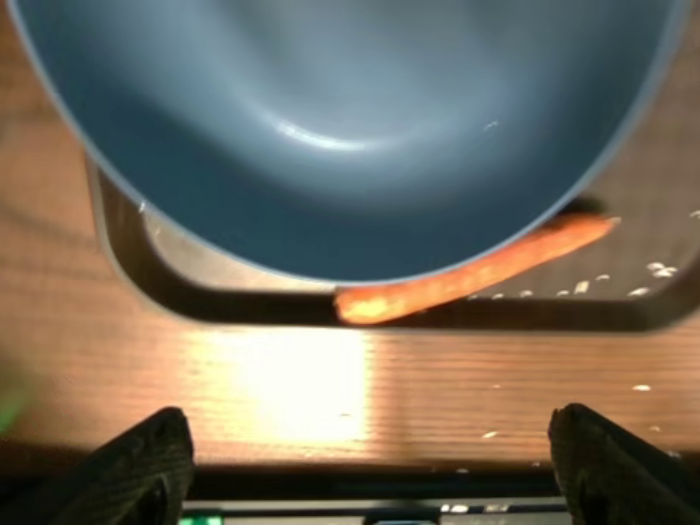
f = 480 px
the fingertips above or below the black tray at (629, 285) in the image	below
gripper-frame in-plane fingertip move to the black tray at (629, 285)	0.136 metres to the right, then 0.046 metres down
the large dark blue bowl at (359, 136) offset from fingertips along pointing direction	0.132 metres
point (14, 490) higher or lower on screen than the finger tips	lower
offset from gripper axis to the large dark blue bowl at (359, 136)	0.003 metres to the left, then 0.032 metres up
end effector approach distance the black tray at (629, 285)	0.145 metres
